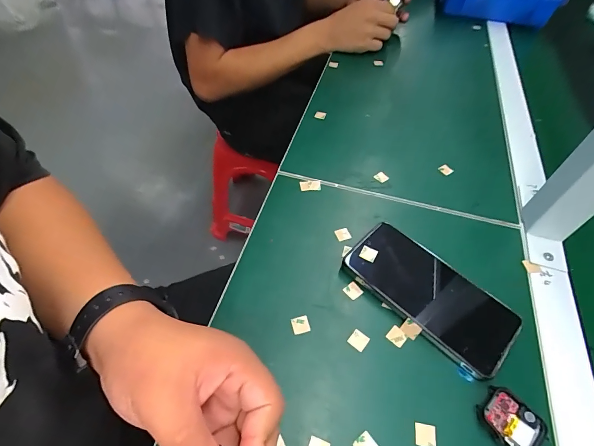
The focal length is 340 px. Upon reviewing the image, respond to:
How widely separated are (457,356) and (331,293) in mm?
125

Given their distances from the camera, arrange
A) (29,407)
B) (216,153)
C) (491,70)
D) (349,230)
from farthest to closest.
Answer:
(216,153) > (491,70) > (349,230) > (29,407)

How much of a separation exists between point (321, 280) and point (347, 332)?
5.8cm

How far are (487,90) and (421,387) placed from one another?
60.0 centimetres

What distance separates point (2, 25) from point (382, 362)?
8.959 feet

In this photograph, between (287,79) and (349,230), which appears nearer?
(349,230)

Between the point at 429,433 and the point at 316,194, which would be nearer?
the point at 429,433

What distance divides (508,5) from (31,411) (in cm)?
98.6

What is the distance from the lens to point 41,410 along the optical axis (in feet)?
0.692

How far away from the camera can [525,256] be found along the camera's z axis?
0.374 metres

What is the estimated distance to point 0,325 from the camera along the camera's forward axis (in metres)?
0.184

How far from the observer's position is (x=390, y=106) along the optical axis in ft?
1.927

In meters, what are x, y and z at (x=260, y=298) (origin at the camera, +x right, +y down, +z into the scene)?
(-0.035, 0.073, 0.327)

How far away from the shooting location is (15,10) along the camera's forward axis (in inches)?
77.55

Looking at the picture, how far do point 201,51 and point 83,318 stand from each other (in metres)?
0.522

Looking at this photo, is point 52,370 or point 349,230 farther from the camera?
point 349,230

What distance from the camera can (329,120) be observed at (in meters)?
0.536

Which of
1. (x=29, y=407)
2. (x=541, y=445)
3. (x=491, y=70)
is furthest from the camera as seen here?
(x=491, y=70)

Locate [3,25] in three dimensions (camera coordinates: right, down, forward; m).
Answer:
(-1.688, -1.139, 1.963)

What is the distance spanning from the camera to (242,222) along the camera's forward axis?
1112mm

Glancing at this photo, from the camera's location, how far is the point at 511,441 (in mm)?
257

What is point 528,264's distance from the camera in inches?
14.42

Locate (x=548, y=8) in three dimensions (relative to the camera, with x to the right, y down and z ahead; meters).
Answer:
(0.522, -0.446, 0.708)
